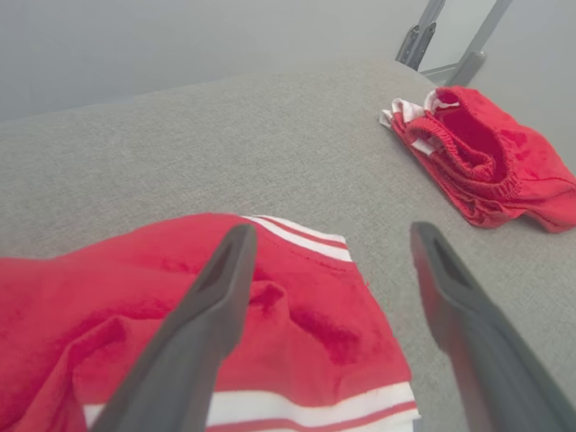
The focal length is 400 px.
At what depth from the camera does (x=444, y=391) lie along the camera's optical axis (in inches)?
8.34

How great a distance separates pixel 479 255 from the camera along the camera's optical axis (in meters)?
0.285

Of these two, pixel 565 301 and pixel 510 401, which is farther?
pixel 565 301

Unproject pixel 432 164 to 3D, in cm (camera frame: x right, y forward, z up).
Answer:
(12.4, 33.1, 4.4)

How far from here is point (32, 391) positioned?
0.466ft

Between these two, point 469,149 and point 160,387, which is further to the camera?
point 469,149

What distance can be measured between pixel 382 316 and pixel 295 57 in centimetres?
66.2

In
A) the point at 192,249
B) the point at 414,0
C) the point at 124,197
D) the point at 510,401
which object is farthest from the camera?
the point at 414,0

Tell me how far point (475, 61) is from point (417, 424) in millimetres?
925

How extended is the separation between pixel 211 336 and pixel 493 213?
27.8 centimetres

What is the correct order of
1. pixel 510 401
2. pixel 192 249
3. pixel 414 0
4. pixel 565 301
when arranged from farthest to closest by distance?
1. pixel 414 0
2. pixel 565 301
3. pixel 192 249
4. pixel 510 401

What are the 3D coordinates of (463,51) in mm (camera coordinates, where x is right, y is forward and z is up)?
(440, 942, 415)

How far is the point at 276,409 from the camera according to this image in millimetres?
148

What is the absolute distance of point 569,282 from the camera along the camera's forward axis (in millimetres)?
296

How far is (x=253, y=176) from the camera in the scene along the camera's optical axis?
286 mm

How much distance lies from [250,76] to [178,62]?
0.292 metres

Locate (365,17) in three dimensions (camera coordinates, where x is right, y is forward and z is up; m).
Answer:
(0.156, 0.783, 0.404)

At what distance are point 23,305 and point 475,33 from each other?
1.010 metres

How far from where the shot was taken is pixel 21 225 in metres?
0.225

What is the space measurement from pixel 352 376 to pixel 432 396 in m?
0.055

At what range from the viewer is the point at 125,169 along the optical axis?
0.267m

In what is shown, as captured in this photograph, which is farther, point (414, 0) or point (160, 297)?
point (414, 0)

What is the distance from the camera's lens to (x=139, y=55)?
22.93 inches
